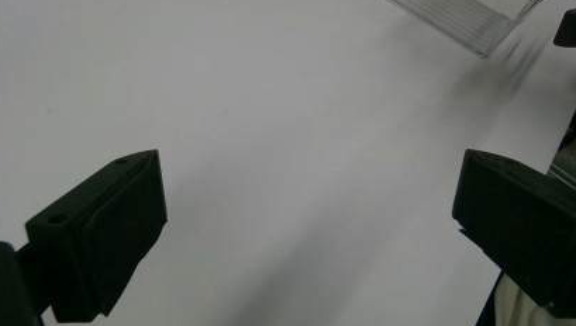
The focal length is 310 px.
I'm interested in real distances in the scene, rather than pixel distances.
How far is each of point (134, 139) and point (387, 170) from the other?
0.551 feet

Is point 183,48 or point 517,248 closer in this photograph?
point 517,248

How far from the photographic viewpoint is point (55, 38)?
22.2cm

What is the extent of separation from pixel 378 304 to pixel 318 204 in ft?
0.21

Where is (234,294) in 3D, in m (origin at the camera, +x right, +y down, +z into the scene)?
(-0.027, 0.067, 0.156)

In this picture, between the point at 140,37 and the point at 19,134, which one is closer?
the point at 19,134

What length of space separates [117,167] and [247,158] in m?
0.12

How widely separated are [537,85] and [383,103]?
0.18 meters

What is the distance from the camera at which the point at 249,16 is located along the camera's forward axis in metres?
0.27

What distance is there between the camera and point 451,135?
239 mm

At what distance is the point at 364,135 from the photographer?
0.735 ft

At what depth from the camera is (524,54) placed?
31.7 cm

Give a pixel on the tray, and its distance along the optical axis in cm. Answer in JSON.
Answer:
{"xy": [472, 16], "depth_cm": 33.5}

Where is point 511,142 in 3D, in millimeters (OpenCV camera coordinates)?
(184, -17, 248)

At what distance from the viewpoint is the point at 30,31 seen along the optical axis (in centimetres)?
22.1

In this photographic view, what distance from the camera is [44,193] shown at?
16.6 cm

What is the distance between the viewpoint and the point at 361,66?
263 millimetres

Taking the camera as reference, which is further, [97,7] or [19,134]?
[97,7]
